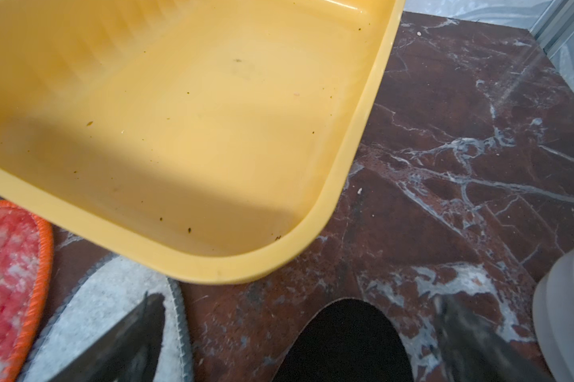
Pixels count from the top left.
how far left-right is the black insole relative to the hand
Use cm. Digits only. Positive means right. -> 2.5
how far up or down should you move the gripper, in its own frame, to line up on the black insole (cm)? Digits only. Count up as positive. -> -6.0
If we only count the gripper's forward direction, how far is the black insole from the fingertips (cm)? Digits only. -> 1.9
